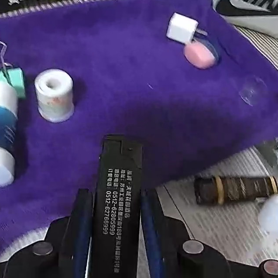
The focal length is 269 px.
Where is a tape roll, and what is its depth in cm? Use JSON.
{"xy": [55, 94], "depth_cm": 19.9}
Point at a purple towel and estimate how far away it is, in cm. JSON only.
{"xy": [120, 70], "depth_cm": 26.3}
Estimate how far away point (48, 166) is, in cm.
19.3
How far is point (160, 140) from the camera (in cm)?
21.9
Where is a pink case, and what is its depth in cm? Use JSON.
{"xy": [201, 55], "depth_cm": 26.9}
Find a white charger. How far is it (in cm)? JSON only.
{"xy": [183, 27], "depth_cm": 28.5}
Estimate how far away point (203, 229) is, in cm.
18.1
